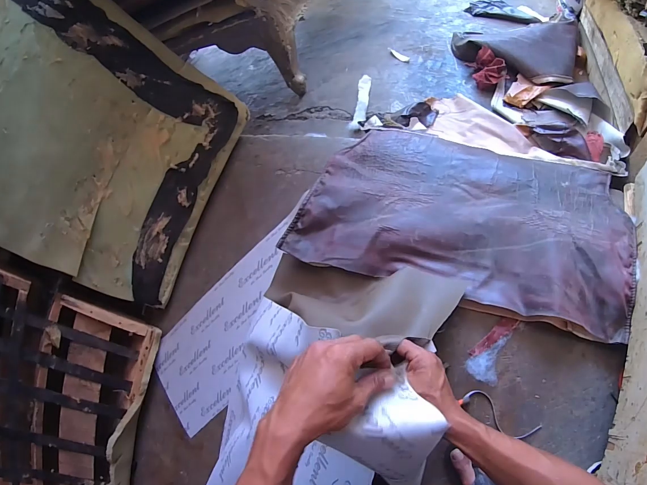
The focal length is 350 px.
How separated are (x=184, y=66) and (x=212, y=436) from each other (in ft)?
2.763

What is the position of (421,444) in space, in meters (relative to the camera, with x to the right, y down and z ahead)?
(0.097, 0.211, 0.310)

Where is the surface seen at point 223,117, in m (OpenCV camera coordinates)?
(-0.257, -0.314, 0.811)

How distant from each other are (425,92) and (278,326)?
80.0 cm

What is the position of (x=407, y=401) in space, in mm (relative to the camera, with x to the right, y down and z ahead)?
(86, 167, 333)

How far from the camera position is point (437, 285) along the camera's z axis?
54.4 centimetres

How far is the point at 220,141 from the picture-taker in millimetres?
807

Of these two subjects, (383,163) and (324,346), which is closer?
(324,346)

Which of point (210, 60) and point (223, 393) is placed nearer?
point (223, 393)

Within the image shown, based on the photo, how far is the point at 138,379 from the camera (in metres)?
0.687

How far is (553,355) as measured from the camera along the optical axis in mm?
477

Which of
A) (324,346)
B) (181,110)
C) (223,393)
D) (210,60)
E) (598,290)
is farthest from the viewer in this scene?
(210,60)

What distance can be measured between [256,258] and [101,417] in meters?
0.535

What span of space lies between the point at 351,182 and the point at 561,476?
0.629m

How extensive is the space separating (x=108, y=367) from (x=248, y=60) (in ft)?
4.063

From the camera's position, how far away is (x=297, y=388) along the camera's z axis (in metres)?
0.300

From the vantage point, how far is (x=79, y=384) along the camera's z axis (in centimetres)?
58.2

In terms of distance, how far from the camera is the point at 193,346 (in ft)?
2.345

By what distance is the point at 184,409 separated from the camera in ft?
2.174

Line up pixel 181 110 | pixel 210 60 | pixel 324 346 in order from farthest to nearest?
pixel 210 60, pixel 181 110, pixel 324 346

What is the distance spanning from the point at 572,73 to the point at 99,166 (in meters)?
1.289

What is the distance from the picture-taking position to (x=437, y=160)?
67.5 cm

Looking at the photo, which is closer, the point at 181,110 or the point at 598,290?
the point at 598,290
